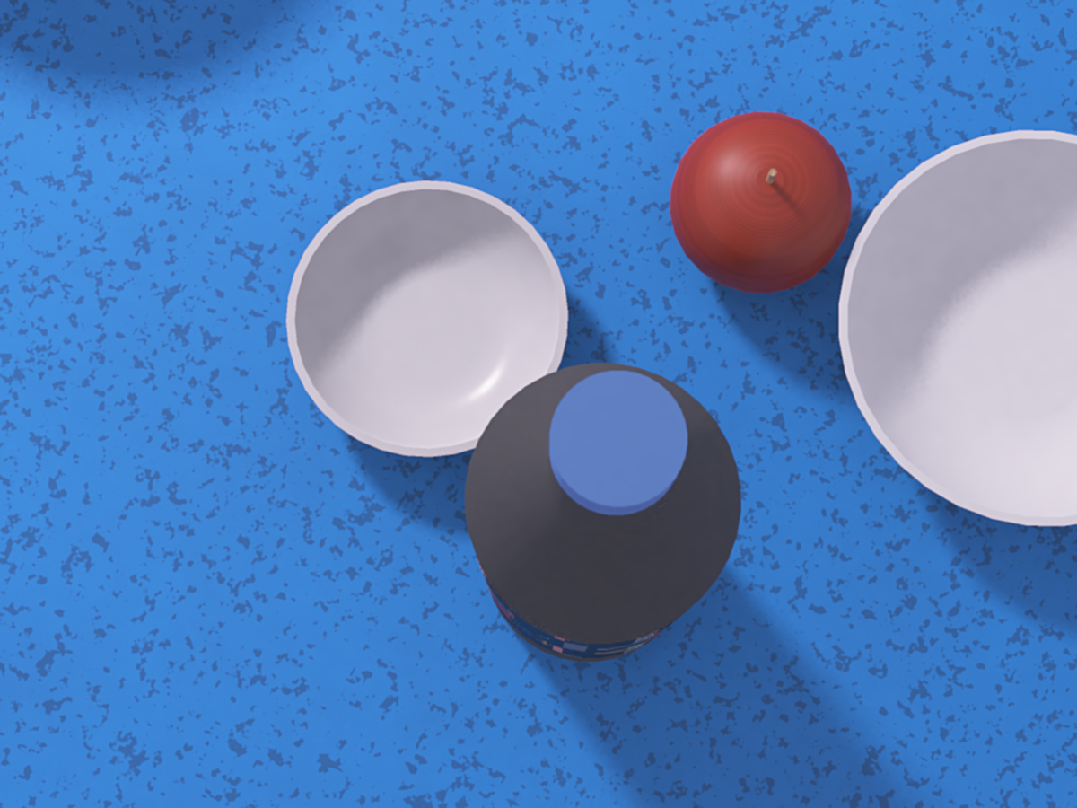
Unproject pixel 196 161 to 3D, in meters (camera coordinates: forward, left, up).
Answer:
(0.757, 0.130, 0.092)

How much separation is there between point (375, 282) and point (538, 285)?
6.2 centimetres

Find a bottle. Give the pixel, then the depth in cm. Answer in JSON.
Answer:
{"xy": [600, 508], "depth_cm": 44.0}

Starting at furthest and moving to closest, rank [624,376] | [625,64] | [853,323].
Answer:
[625,64] → [853,323] → [624,376]

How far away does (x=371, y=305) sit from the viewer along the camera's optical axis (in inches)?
29.27

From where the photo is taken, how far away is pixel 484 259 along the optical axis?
2.440 feet

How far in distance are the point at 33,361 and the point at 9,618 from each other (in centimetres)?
9.5

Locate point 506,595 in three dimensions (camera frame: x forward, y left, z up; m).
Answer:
(0.543, 0.009, -0.052)

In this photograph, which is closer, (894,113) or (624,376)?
(624,376)

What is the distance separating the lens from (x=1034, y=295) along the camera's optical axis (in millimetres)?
744

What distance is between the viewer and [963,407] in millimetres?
737

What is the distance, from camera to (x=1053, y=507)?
70.5 cm

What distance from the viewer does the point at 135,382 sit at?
74.3 cm

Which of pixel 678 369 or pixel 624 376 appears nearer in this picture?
pixel 624 376

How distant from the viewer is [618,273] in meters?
0.749

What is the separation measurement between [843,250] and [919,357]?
0.163ft

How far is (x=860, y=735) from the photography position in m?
0.722

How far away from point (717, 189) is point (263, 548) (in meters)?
0.210
